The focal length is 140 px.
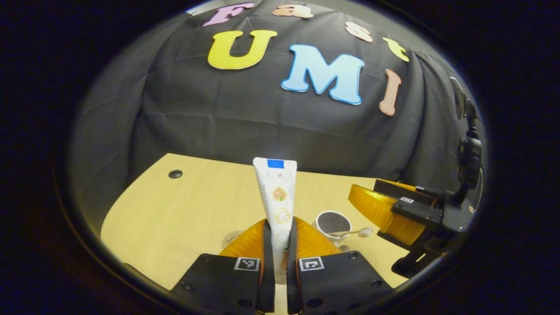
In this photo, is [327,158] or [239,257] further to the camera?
[327,158]

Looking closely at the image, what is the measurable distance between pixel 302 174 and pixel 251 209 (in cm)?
35.6

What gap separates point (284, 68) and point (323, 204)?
72.7 cm

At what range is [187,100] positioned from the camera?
55.0cm

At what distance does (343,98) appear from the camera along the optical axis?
2.032 ft

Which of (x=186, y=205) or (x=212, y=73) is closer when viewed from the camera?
(x=186, y=205)

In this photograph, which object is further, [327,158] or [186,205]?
[327,158]

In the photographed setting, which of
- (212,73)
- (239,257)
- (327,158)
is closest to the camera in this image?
(239,257)

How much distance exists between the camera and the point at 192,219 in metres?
0.297

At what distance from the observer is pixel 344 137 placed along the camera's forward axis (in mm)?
713

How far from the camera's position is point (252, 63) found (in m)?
0.520

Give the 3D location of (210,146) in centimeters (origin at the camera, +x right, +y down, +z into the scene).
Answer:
(-37.8, -9.6, 68.8)

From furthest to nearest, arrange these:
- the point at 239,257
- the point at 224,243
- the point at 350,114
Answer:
the point at 350,114 → the point at 224,243 → the point at 239,257

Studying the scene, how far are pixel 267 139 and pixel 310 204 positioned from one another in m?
0.424

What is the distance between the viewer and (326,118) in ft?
2.202

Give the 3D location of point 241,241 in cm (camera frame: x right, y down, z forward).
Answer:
(-3.0, 6.9, 9.0)

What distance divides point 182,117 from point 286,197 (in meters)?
0.775

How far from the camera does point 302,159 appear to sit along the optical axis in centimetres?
77.0

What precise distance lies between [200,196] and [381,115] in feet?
3.335

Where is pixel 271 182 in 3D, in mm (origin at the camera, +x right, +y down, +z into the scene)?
(-8, 19, 115)

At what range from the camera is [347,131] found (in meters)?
0.698

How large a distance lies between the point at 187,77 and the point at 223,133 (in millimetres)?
441

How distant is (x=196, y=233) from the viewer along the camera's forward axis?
0.260 meters
